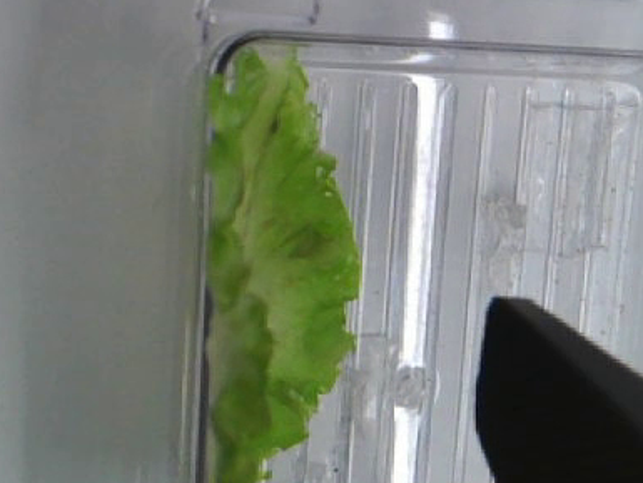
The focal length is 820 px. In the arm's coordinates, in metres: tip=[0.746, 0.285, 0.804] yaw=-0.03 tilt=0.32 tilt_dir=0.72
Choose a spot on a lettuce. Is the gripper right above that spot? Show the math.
Lettuce: at (283, 254)
Where the gripper would land: (228, 360)
Error right in the image ≈ 0.028 m
Error up in the image ≈ -0.002 m
Image right, in the arm's axes = (cos(yaw), sin(yaw)) = (cos(-0.03), sin(-0.03)) = (1.000, -0.030)
Image up, in the arm's axes = (-sin(yaw), cos(yaw)) = (0.030, 1.000)
Move = error right · image right + error up · image up = 0.028 · (1.000, -0.030) + (-0.002) · (0.030, 1.000) = (0.028, -0.003) m
Target = tip + move = (0.746, 0.285) + (0.028, -0.003) = (0.774, 0.282) m
Length of the move = √(0.028² + (-0.003)²) = 0.028 m
Lined up (within 0.02 m)? 0.028 ≥ 0.02, so no
